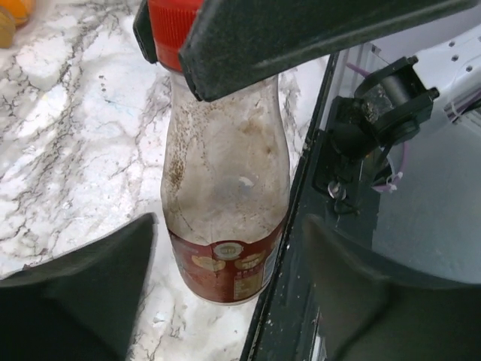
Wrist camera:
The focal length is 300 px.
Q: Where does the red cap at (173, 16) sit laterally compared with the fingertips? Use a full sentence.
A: The horizontal offset in the image from the tool tip to the red cap at (173, 16) is 1 centimetre left.
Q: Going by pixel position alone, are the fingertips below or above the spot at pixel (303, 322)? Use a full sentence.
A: In the image, the fingertips are above the spot at pixel (303, 322).
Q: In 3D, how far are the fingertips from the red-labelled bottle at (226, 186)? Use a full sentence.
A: The red-labelled bottle at (226, 186) sits 4 centimetres from the gripper's fingertips.
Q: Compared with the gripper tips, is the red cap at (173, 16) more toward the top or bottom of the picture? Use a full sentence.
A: The red cap at (173, 16) is closer to the top edge than the gripper tips.
